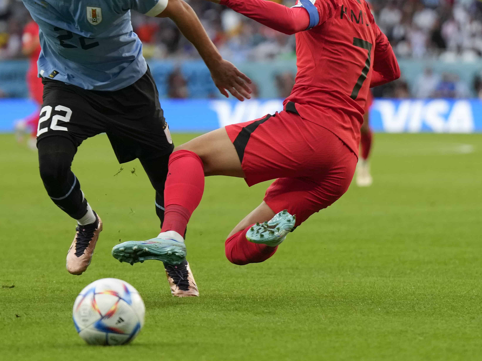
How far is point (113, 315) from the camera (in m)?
8.891
